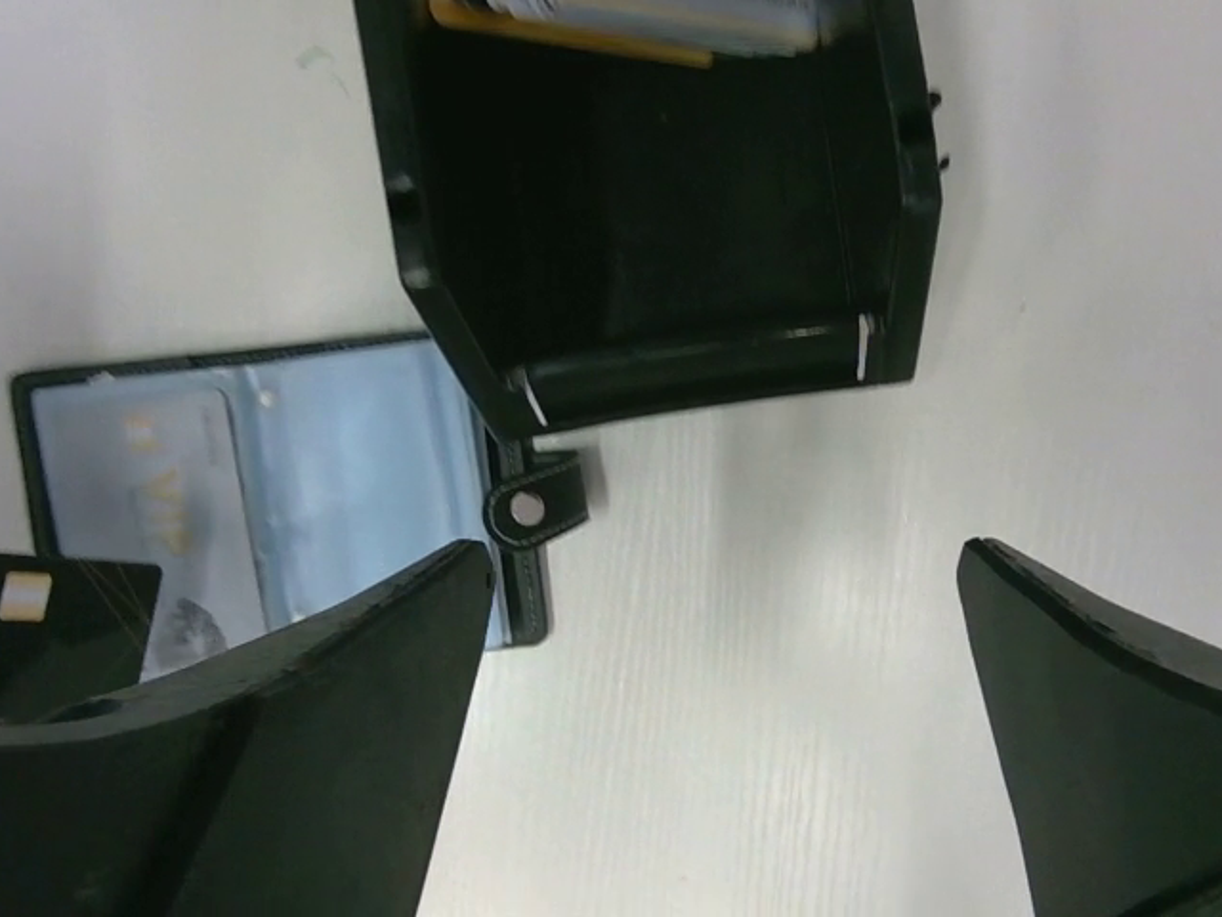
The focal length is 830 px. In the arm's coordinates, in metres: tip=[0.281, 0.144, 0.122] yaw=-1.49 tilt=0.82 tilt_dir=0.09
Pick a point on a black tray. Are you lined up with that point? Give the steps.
Black tray: at (652, 211)
Spot straight below the gripper: (728, 491)
Offset right in the picture ≈ -0.023 m
Offset up in the picture ≈ 0.086 m
Picture right, in the arm's axes = (cos(yaw), sin(yaw)) = (cos(-1.49), sin(-1.49)) = (0.081, -0.997)
Picture up, in the arm's axes = (-sin(yaw), cos(yaw)) = (0.997, 0.081)
Move = offset right × picture right + offset up × picture up = -0.023 × (0.081, -0.997) + 0.086 × (0.997, 0.081) = (0.084, 0.030) m
Goal = tip + move = (0.281, 0.144) + (0.084, 0.030) = (0.365, 0.174) m
Length of the move = √(0.084² + 0.030²) = 0.089 m
Lined up (within 0.02 m)? 0.089 ≥ 0.02, so no
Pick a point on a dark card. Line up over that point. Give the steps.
Dark card: at (31, 602)
Spot straight below the gripper: (728, 491)
Offset right in the picture ≈ -0.173 m
Offset up in the picture ≈ -0.022 m
Picture right, in the arm's axes = (cos(yaw), sin(yaw)) = (cos(-1.49), sin(-1.49)) = (0.081, -0.997)
Picture up, in the arm's axes = (-sin(yaw), cos(yaw)) = (0.997, 0.081)
Move = offset right × picture right + offset up × picture up = -0.173 × (0.081, -0.997) + (-0.022) × (0.997, 0.081) = (-0.036, 0.171) m
Goal = tip + move = (0.281, 0.144) + (-0.036, 0.171) = (0.245, 0.315) m
Length of the move = √((-0.036)² + 0.171²) = 0.175 m
Lined up before moving (within 0.02 m)? 0.175 ≥ 0.02, so no
